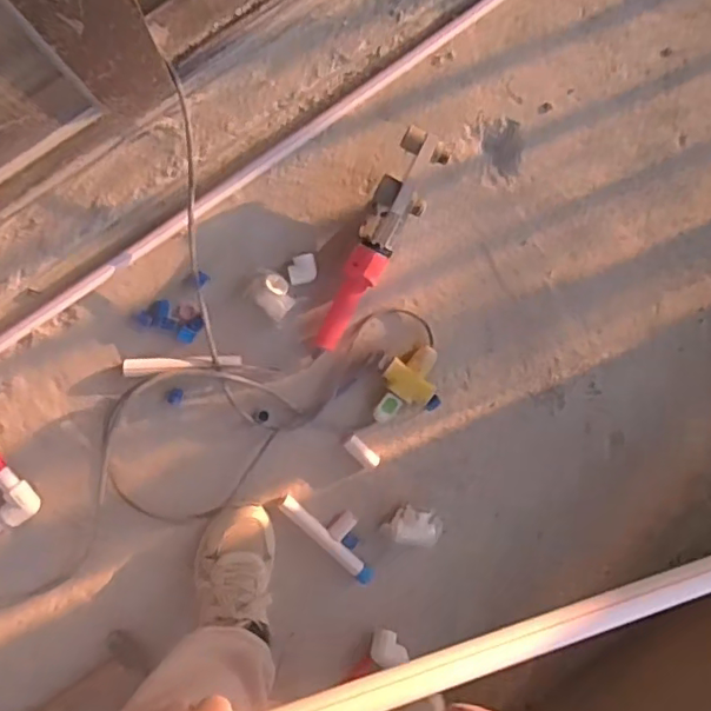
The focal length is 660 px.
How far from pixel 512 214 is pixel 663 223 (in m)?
0.255

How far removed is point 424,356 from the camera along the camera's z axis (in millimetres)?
1017

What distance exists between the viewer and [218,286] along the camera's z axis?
976 millimetres

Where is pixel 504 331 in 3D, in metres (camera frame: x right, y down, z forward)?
(0.240, -0.039, 1.065)

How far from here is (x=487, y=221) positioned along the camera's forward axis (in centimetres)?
105.0

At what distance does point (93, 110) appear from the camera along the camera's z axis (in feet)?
2.492

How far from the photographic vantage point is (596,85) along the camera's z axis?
104.5 cm

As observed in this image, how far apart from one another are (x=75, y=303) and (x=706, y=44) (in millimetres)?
1077

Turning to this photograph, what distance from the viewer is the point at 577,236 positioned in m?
1.066

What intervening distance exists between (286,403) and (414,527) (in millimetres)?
282

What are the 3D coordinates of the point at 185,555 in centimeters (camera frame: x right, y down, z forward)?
(-26.2, 30.7, 101.9)

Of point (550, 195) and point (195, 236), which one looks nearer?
point (195, 236)

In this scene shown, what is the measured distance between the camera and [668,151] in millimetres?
1077

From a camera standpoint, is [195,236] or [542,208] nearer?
[195,236]

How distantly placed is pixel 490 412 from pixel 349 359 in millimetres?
249

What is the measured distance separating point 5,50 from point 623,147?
36.56 inches

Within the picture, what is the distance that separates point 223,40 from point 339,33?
0.173 m

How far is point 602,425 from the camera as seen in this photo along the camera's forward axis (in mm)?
1094

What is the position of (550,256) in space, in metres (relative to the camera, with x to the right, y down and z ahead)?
(0.314, -0.160, 1.064)

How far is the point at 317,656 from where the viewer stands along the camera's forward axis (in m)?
1.061
